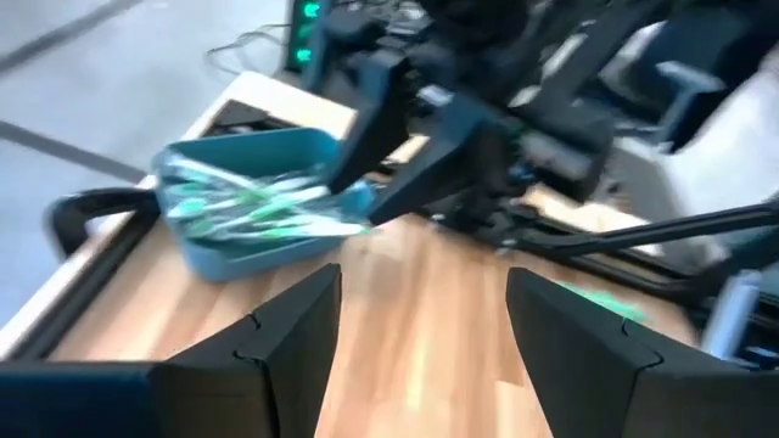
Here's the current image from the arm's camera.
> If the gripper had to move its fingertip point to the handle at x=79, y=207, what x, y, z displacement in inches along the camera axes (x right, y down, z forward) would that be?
(-12.2, -1.3, 10.4)
